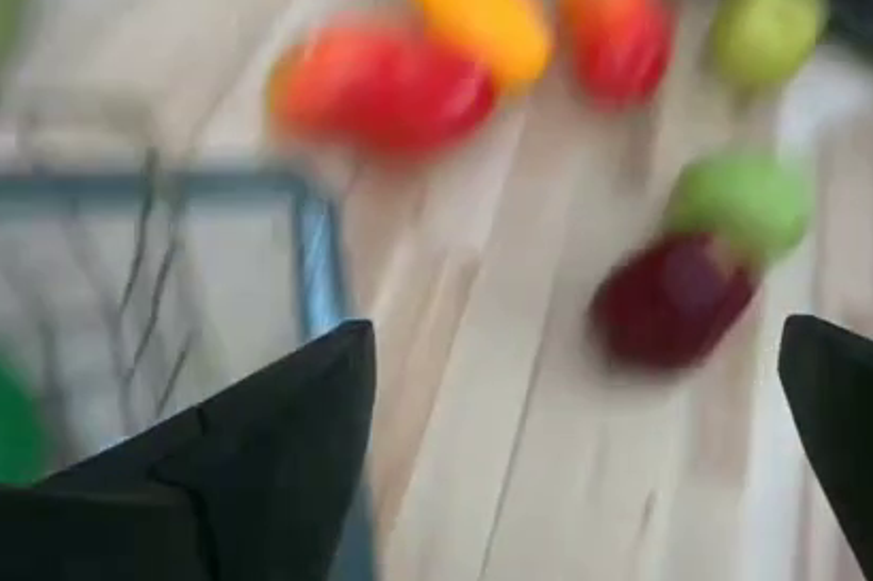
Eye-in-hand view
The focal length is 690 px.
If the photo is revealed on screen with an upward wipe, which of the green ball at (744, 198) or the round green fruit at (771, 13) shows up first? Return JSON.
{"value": "the green ball"}
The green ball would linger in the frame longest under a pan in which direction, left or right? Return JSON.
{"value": "right"}
